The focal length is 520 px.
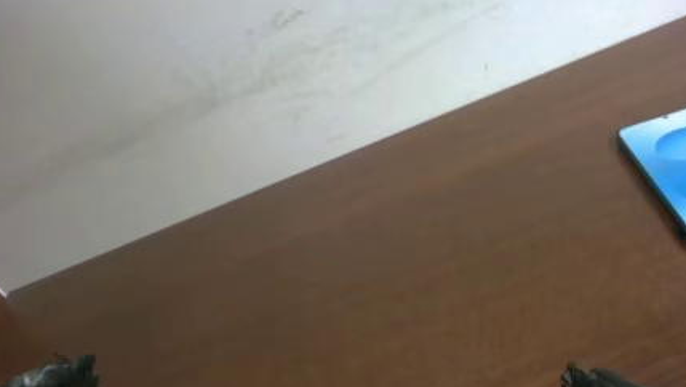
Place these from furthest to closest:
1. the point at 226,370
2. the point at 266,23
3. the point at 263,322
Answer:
the point at 266,23
the point at 263,322
the point at 226,370

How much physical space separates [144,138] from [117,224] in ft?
0.431

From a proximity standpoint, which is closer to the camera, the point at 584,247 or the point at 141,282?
the point at 584,247

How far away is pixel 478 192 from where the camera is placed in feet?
1.476

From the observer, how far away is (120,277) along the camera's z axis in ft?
1.970

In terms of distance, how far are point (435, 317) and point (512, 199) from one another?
0.133 metres

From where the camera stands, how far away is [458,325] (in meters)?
0.331

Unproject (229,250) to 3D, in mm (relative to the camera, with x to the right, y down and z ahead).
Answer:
(-120, 60, 548)

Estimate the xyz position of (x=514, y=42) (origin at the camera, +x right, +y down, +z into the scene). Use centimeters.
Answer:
(19.1, -16.8, 58.4)

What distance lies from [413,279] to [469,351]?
0.087 metres

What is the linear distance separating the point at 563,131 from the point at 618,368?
265 millimetres

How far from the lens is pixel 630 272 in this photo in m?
0.311

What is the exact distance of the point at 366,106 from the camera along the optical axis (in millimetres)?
611

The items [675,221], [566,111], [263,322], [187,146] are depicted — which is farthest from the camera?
[187,146]

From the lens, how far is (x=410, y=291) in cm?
37.8

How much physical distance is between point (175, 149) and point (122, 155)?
0.215 feet

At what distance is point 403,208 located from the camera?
0.476 m

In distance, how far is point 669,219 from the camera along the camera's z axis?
33.3cm

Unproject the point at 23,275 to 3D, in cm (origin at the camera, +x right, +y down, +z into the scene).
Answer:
(-44.1, 11.3, 70.4)

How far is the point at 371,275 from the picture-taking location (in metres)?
0.411

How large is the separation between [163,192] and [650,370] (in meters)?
0.557

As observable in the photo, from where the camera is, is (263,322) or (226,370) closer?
(226,370)

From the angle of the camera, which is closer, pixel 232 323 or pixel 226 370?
pixel 226 370
